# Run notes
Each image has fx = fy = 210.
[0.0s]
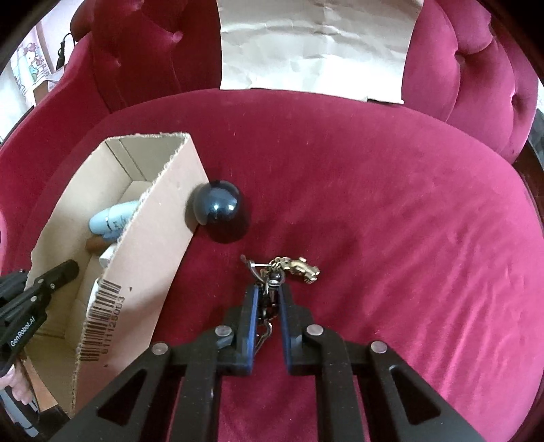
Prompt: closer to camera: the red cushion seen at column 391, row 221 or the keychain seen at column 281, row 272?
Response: the keychain

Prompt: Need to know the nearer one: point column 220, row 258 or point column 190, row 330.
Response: point column 190, row 330

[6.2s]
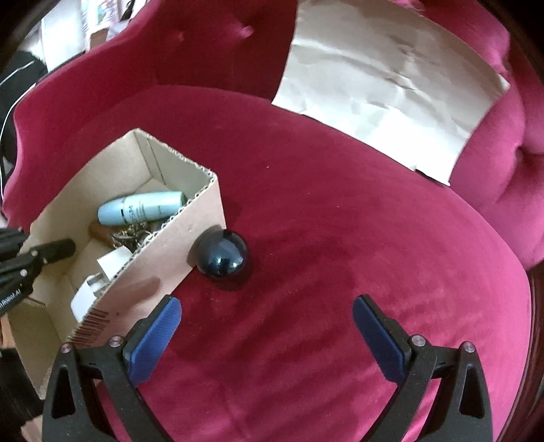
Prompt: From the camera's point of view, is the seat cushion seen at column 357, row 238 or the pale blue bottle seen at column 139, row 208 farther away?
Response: the seat cushion

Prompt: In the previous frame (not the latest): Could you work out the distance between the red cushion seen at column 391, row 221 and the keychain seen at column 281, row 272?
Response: 107 mm

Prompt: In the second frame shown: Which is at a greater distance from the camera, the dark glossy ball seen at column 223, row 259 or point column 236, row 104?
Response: point column 236, row 104

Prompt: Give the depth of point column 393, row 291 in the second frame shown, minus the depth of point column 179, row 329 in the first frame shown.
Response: 24 mm

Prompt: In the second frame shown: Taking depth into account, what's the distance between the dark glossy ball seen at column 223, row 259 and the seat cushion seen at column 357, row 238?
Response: 123 mm

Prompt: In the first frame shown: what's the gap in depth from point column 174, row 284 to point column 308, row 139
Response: 57 mm

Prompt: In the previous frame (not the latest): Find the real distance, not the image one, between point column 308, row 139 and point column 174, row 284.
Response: 193 mm

